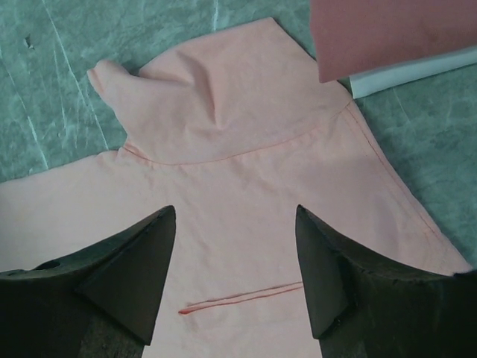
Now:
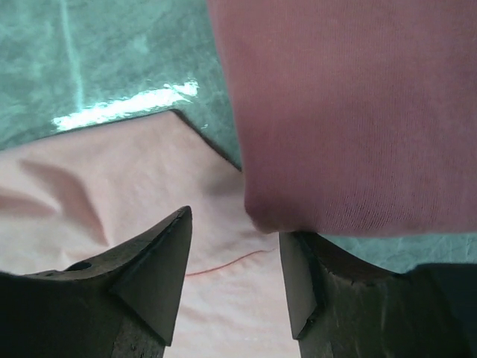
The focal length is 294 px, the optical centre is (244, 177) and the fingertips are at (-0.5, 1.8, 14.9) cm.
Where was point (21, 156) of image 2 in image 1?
[177, 49]
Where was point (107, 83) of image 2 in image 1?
[233, 5]
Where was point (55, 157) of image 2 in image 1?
[196, 51]
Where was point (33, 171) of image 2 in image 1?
[182, 58]
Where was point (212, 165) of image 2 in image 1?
[294, 54]
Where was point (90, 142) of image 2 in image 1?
[217, 39]
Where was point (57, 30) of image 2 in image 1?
out of view
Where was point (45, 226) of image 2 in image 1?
[183, 93]
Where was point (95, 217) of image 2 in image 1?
[211, 97]
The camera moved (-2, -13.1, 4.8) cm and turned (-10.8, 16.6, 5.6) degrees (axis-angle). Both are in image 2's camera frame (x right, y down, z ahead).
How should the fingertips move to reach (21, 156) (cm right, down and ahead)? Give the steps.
Match in image 1: (177, 49)
Lens distortion: small
With the camera's turn undone = (177, 49) rotated by (10.8, -16.6, -5.6) degrees = (44, -34)
Disparity in y = -34 - 156 = -190 px
Pixels from centre = -34 - 177 = -211 px
Depth = (focal length * move down - pixels from centre * move ahead) / disparity = (294 * (-13.1) - (-211) * 4.8) / (-190) = (-3851.4 - (-1012.8)) / (-190) = -2838.6 / (-190) = 14.9 cm
Right of the camera: about -11.5 cm
Down from the camera: about -1.1 cm
From the fingertips = (right, down, depth) - fingertips = (-11.5, -1.1, 14.9) - (-0.5, 1.8, 14.9) = (-11.0, -2.9, 0.0) cm
Between the fingers? no
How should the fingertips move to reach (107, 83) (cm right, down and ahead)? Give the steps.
Match in image 1: (233, 5)
Lens distortion: small
With the camera's turn undone = (233, 5) rotated by (10.8, -16.6, -5.6) degrees = (111, -89)
Disparity in y = -89 - 83 = -172 px
Pixels from centre = -89 - 177 = -266 px
Depth = (focal length * move down - pixels from centre * move ahead) / disparity = (294 * (-13.1) - (-266) * 4.8) / (-172) = (-3851.4 - (-1276.8)) / (-172) = -2574.6 / (-172) = 15.0 cm
Right of the camera = (x - centre x) * depth / focal length = (107 - 244) * 15.0 / 294 = -7.0 cm
Down from the camera = (y - centre y) * depth / focal length = (83 - 177) * 15.0 / 294 = -4.8 cm
From the fingertips = (right, down, depth) - fingertips = (-7.0, -4.8, 15.0) - (-0.5, 1.8, 14.9) = (-6.5, -6.6, 0.1) cm
Between the fingers? no
